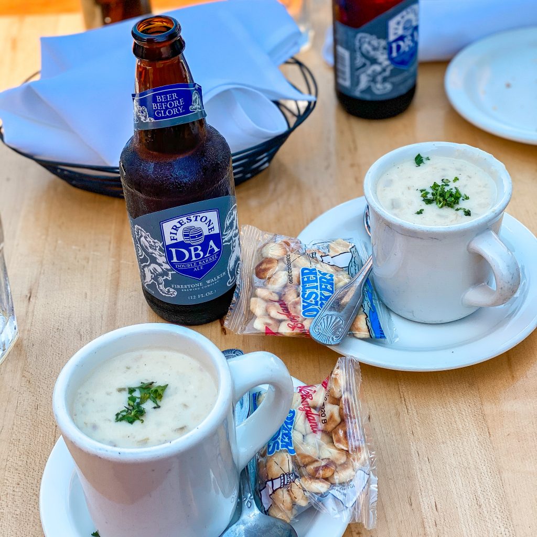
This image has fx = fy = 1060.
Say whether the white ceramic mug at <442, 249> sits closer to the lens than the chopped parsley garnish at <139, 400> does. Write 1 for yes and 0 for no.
0
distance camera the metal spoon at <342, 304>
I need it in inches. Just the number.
24.3
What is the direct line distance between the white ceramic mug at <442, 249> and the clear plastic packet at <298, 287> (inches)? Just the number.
3.6
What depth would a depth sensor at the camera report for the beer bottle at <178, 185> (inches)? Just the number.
23.1
